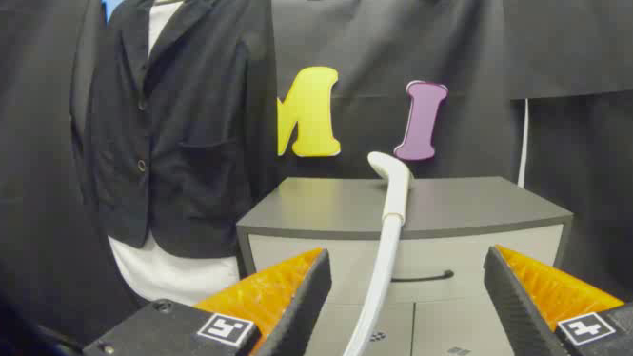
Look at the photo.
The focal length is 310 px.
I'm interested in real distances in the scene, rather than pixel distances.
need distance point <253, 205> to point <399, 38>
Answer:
72.1 centimetres
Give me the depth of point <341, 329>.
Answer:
49.2 centimetres
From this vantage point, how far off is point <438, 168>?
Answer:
100.9 centimetres
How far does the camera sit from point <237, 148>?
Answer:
52.9 centimetres
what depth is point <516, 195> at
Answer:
51.3 centimetres
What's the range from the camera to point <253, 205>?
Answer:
58.0 centimetres
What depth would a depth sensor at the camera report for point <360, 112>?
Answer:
93.2 centimetres
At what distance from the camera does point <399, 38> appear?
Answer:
86.0 centimetres
